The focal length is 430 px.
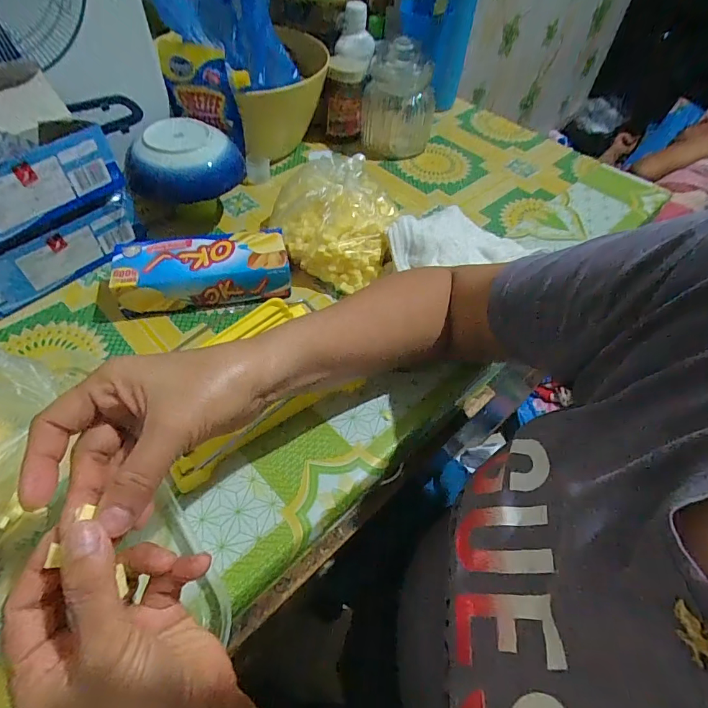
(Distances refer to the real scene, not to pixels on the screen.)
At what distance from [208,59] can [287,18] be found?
0.297 m

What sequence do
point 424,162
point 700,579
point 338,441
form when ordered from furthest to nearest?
point 424,162 → point 338,441 → point 700,579

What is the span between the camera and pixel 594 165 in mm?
682

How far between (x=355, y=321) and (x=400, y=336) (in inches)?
1.88

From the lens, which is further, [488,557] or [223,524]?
[223,524]

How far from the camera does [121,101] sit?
49.3 cm

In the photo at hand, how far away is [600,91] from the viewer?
2.152m

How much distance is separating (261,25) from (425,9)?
23.6 cm

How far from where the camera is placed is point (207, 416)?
22.8 cm

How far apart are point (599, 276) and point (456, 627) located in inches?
8.90

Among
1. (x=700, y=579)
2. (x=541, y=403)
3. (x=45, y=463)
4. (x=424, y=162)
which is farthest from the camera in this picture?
(x=424, y=162)

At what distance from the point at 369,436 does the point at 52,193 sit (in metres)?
0.385

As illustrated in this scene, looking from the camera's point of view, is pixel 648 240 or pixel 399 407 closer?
pixel 648 240

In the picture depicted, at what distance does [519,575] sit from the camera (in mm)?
240

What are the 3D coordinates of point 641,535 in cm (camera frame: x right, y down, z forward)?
(12.6, 8.0, 18.7)

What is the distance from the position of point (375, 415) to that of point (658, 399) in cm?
22.9

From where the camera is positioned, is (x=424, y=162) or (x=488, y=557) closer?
(x=488, y=557)

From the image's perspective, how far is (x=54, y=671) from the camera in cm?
19.3

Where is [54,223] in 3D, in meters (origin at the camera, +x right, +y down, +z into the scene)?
(-0.303, -0.132, 0.431)

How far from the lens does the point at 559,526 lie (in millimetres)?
231

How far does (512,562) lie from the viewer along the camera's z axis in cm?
24.5

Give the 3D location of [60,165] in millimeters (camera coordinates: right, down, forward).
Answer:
(-280, -180, 407)

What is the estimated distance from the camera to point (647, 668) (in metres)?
0.169
